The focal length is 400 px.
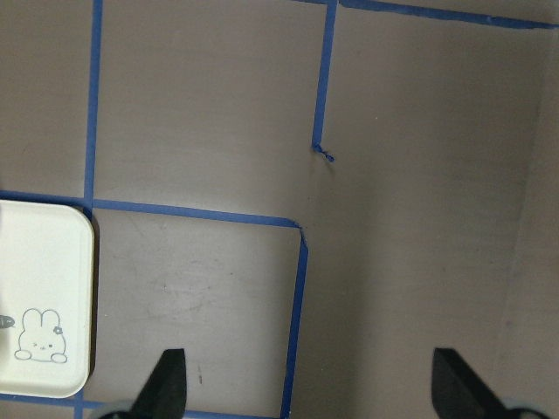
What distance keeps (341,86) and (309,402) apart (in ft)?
1.192

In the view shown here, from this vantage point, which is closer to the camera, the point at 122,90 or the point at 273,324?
the point at 122,90

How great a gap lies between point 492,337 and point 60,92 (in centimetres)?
55.4

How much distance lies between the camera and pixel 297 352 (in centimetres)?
46.9

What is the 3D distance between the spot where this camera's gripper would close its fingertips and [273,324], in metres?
0.313

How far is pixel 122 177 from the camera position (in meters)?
0.441

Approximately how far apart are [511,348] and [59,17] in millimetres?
620

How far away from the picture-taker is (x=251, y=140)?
0.439 meters

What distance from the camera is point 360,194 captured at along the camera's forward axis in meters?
0.448

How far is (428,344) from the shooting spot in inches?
18.53

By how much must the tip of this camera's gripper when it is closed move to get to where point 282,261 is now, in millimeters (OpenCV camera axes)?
(-11, -1, 295)

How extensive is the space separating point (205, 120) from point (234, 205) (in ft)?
0.316

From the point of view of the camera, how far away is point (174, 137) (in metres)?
0.437

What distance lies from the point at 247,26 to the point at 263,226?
0.699 feet

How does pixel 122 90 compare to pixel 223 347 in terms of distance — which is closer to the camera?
pixel 122 90

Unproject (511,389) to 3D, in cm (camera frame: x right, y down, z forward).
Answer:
(27.3, 21.3, 48.0)

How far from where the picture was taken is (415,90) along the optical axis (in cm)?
43.6

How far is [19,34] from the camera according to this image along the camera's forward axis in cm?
42.1

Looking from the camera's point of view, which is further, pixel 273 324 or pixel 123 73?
pixel 273 324

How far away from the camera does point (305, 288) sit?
1.509 feet

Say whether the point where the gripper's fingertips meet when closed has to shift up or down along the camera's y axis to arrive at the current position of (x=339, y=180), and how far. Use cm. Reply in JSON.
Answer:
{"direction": "up", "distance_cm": 9.2}

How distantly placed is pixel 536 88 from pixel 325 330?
35.4 cm

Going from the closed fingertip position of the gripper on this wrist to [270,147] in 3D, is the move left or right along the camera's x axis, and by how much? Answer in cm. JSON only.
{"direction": "left", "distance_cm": 2.5}

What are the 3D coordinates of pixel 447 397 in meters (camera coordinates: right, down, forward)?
(0.055, 0.062, 0.133)

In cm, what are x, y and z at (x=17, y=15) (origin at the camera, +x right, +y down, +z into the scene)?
(-27.6, -20.4, 41.9)
